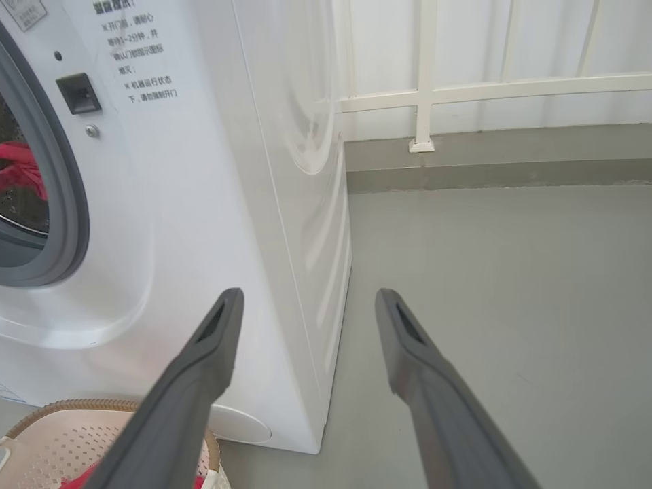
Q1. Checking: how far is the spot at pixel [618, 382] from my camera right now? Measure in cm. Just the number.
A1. 49.2

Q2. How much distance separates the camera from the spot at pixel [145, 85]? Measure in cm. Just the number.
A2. 17.3

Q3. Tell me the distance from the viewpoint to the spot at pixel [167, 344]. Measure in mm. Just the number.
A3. 312

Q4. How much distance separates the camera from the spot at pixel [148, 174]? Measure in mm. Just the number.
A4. 204

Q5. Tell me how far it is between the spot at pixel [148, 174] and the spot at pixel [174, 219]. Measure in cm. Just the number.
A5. 3.3

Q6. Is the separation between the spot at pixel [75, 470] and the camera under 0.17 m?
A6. No.

